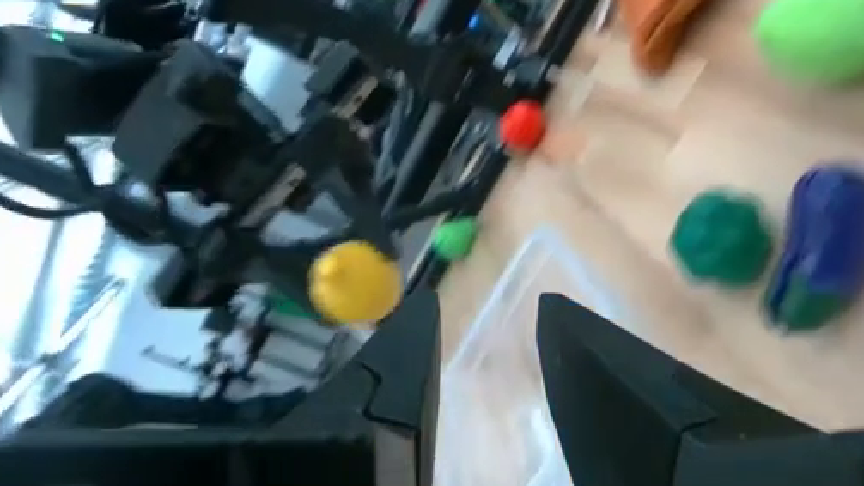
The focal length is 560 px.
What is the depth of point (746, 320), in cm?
28.1
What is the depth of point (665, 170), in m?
0.400
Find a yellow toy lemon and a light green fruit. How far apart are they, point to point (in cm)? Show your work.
Yellow toy lemon: at (356, 282), depth ≈ 27.3 cm
Light green fruit: at (837, 24), depth ≈ 25.5 cm
Gap across the image ≈ 25.5 cm
Depth gap = 27.3 - 25.5 = 1.8 cm
Straight-line distance = sqrt(gap across the image^2 + depth gap^2) = sqrt(25.5^2 + 1.8^2) = 25.6 cm
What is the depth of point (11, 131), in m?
0.292
